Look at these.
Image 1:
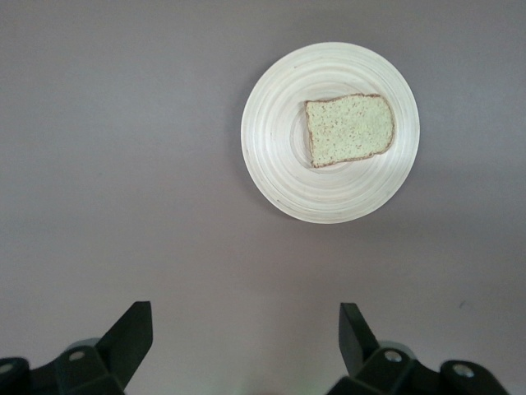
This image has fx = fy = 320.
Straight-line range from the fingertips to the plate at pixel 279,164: 43 cm.
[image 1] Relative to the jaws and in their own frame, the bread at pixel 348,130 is 15 cm to the right, 15 cm up and 39 cm forward.
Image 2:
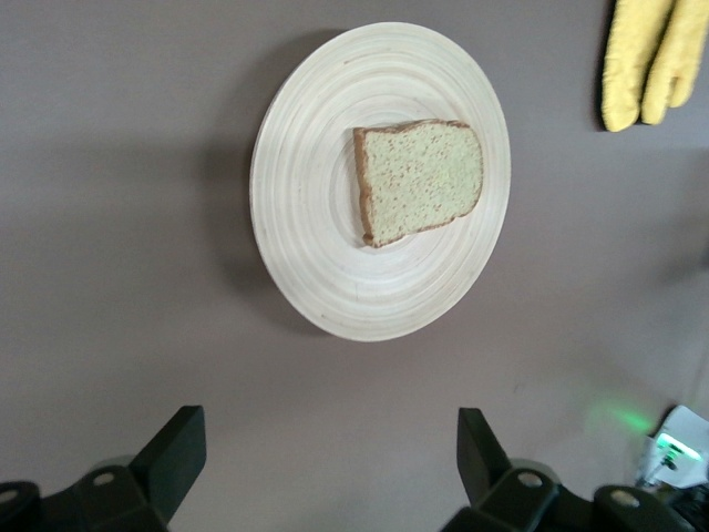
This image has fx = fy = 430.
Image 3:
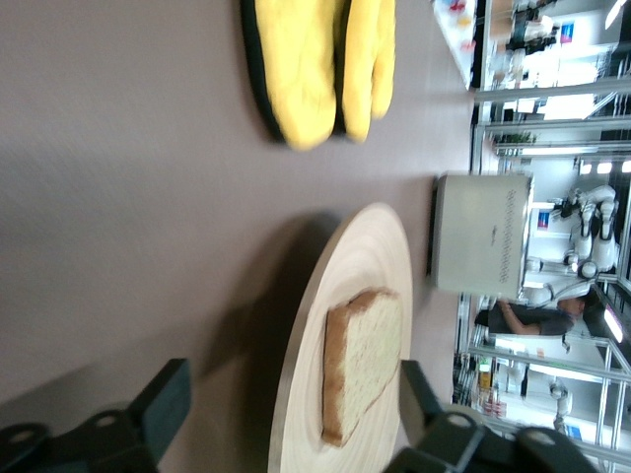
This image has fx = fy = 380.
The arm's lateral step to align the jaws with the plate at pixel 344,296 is 3 cm to the right.
